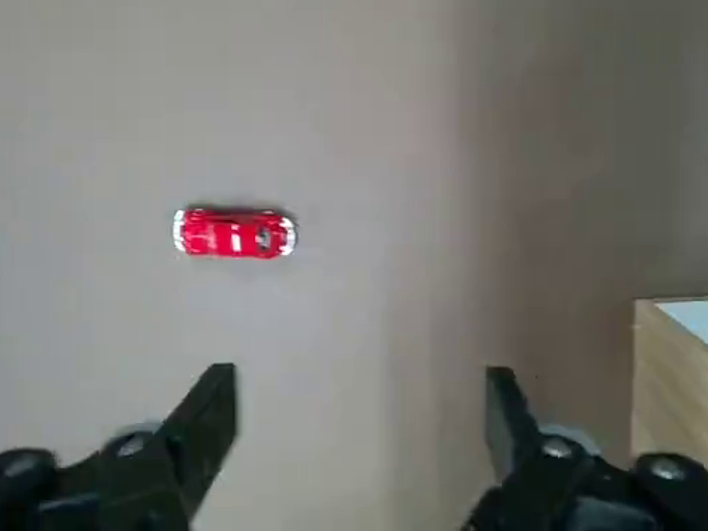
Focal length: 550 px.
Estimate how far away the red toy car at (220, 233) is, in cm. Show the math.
Physical span ≈ 12.3 cm
Edges: (172, 231), (294, 236)
Span in the image = √((294 − 172)² + (236 − 231)²) = 122 px
Distance from the camera = focal length × physical span / span in the image = 550 × 12.3 / 122 = 55.5 cm
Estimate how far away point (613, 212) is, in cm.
54.4
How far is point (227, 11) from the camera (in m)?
0.512
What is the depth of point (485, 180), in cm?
53.9
